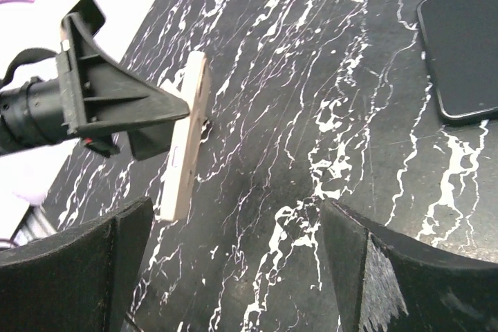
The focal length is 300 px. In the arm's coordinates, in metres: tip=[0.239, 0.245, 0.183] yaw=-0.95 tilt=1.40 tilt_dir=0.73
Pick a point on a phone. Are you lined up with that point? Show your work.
Phone: pixel (483, 58)
Where the gripper would land, going straight down: (342, 259)
Offset right in the image ≈ 0.155 m
Offset up in the image ≈ 0.150 m
Image right, in the arm's axes = (cos(yaw), sin(yaw)) = (cos(-0.95), sin(-0.95)) = (0.582, -0.813)
Image up, in the arm's axes = (-sin(yaw), cos(yaw)) = (0.813, 0.582)
Move = offset right · image right + offset up · image up = 0.155 · (0.582, -0.813) + 0.150 · (0.813, 0.582) = (0.212, -0.039) m
Goal = tip + move = (0.239, 0.245) + (0.212, -0.039) = (0.451, 0.206) m
Length of the move = √(0.212² + (-0.039)²) = 0.216 m
Lined up (within 0.02 m)? 0.216 ≥ 0.02, so no
